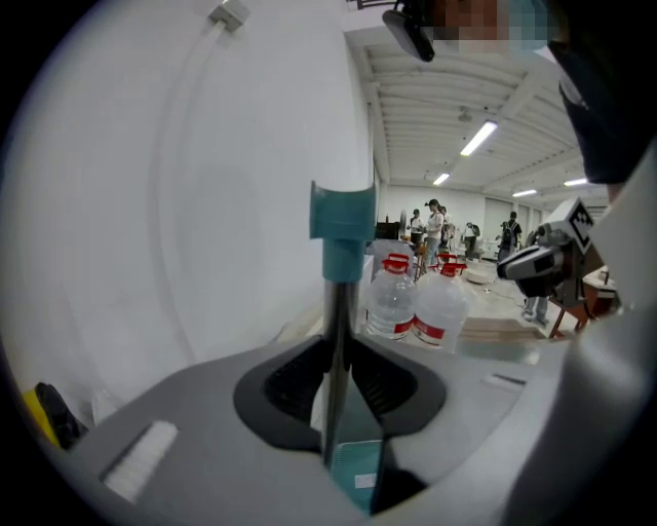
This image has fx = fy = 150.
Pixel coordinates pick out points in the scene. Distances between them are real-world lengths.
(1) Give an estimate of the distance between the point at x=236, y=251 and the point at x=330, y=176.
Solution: 61.2 cm
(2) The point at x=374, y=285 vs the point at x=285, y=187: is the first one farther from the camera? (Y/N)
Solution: Y
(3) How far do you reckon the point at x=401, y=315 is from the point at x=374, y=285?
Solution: 20.1 cm
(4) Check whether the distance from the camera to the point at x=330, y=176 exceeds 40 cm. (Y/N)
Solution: Y
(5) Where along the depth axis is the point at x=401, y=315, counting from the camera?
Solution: 67.3 cm
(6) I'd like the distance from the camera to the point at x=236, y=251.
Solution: 31.8 cm
